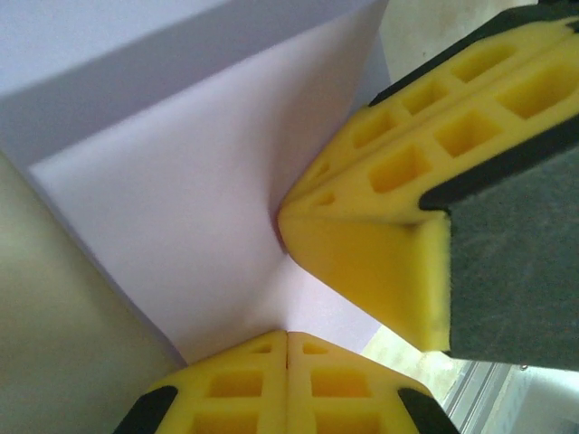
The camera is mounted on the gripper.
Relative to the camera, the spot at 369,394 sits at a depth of six centimetres.
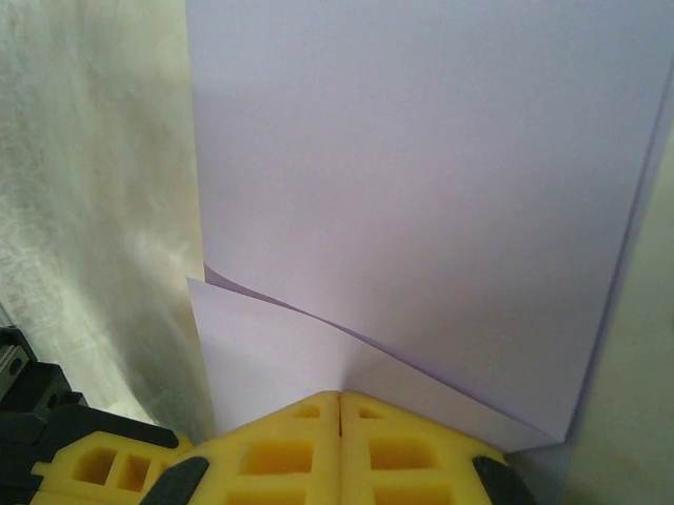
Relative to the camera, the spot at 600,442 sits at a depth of six centimetres.
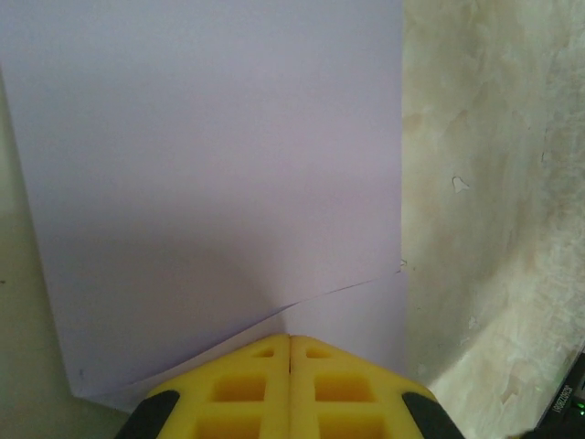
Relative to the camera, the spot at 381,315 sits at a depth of twelve centimetres.
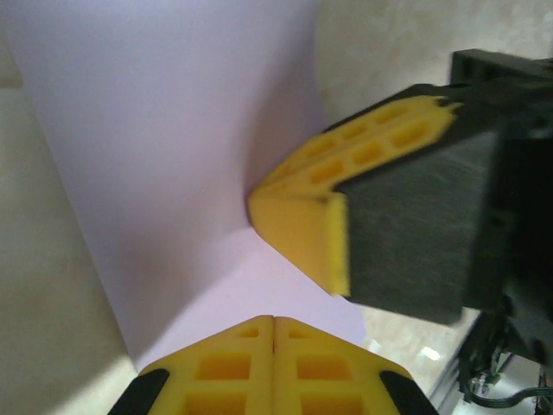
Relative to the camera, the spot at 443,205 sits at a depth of eight centimetres.
